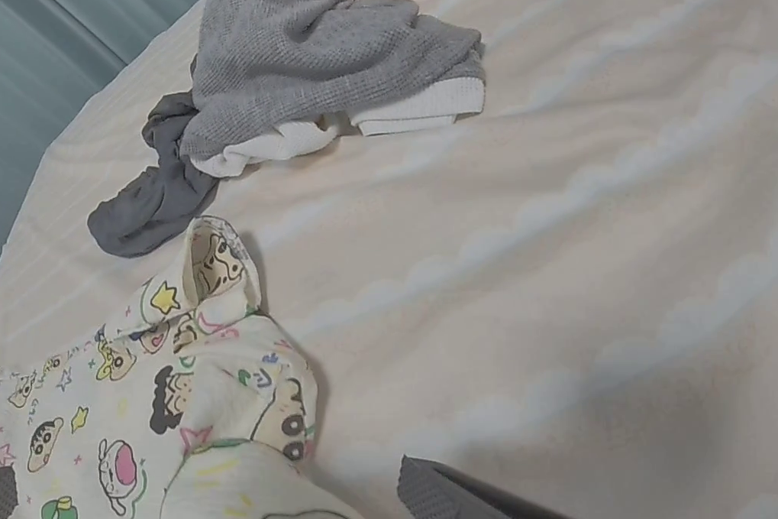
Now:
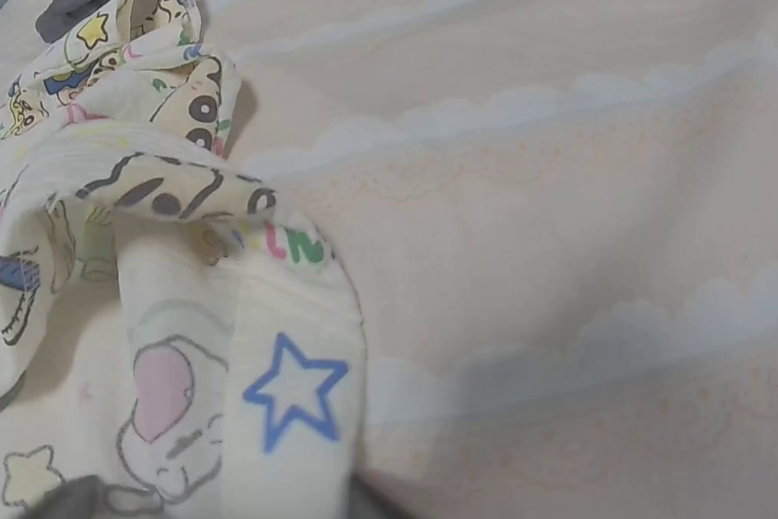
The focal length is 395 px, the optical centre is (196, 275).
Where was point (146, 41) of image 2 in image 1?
[214, 306]
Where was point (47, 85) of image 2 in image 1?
[131, 336]
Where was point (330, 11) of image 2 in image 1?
[376, 268]
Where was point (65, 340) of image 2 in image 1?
out of view
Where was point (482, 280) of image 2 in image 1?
out of view
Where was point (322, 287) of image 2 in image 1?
out of view
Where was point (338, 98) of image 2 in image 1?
[401, 395]
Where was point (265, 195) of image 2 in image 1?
out of view
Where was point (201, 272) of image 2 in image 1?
out of view
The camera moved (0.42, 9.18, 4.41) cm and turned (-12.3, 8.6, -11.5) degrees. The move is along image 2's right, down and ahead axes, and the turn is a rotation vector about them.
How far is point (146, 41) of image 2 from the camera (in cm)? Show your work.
In image 1: (214, 306)
Lens distortion: too large to triangulate
Depth ≈ 19.1 cm
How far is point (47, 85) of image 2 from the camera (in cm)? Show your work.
In image 1: (131, 336)
Lens distortion: too large to triangulate
Depth ≈ 23.2 cm
